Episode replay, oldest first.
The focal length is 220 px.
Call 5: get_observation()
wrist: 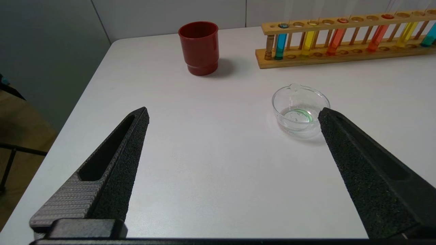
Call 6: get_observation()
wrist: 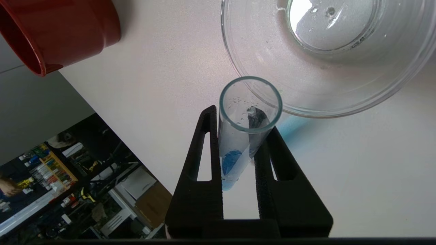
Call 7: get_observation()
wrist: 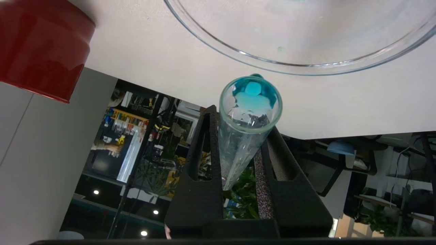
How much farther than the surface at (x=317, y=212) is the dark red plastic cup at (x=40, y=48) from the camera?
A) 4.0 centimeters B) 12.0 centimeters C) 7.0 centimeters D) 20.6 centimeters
B
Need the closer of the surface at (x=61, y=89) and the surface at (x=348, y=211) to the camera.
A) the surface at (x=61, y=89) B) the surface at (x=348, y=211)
A
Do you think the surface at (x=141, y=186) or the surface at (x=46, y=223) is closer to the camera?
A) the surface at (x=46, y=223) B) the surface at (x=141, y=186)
A
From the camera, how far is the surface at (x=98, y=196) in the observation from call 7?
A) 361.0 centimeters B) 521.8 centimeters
A
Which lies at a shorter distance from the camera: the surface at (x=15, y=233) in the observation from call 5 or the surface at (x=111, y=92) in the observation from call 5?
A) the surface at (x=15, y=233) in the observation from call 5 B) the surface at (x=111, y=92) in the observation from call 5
A
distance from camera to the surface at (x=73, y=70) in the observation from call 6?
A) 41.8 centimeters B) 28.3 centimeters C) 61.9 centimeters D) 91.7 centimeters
A
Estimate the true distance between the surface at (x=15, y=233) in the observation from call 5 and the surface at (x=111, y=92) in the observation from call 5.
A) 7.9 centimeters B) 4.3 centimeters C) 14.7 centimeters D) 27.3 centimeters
D
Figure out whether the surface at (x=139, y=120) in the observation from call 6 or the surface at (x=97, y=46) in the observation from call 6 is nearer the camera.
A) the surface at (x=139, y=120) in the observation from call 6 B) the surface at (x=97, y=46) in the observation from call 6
B
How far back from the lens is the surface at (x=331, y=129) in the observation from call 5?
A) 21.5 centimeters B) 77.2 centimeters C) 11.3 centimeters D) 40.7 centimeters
C
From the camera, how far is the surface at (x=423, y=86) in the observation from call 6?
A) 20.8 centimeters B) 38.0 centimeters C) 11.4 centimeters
C
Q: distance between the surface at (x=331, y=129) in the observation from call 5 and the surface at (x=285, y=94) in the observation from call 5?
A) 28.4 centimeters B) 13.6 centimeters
A
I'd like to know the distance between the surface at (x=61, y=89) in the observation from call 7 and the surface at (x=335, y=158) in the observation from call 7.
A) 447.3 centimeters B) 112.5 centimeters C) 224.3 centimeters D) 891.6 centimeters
C
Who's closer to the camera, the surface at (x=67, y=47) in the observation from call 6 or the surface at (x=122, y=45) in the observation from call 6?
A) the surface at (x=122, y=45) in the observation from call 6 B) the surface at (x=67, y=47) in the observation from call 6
B
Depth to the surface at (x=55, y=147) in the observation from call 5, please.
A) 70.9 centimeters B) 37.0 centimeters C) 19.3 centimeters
B
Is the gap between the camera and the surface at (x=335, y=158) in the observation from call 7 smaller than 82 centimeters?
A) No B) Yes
A
